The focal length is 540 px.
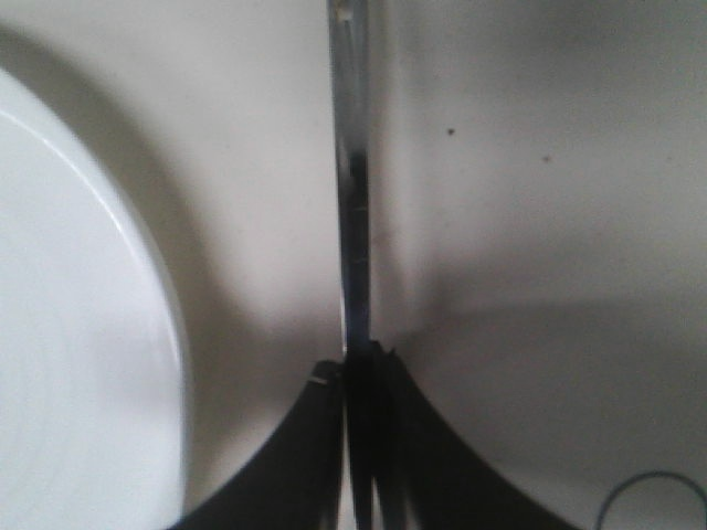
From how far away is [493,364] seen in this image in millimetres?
127

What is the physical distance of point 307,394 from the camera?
96 mm

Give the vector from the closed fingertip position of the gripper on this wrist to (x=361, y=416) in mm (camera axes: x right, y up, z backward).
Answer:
(0, -4, -3)

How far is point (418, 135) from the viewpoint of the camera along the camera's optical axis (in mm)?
126

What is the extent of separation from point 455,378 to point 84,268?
0.095 meters

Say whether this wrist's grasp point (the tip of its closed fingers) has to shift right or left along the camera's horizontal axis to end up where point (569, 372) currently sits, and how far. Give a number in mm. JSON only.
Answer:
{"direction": "right", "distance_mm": 47}

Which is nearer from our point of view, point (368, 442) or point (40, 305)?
point (368, 442)

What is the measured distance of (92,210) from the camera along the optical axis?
0.130m

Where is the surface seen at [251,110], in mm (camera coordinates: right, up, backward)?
(-24, 34, -131)

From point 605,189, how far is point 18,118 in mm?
135

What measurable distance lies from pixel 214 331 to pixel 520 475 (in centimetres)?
8.1

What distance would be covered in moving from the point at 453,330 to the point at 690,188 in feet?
0.194

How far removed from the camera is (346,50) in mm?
126

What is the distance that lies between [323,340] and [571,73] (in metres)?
0.083

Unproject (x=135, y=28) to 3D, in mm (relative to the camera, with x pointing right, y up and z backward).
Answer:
(-52, 54, -133)

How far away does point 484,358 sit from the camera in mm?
127

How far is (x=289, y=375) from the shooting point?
13.5 centimetres

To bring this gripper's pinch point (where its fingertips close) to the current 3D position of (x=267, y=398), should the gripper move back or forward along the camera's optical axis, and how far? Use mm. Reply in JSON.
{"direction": "forward", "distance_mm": 19}

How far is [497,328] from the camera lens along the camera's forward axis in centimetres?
12.6

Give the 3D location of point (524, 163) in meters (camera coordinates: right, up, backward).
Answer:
(0.039, 0.020, -0.123)

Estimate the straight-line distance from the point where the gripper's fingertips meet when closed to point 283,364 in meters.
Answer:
0.027

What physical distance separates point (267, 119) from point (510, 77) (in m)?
0.057

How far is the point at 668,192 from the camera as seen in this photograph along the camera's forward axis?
11.8 centimetres
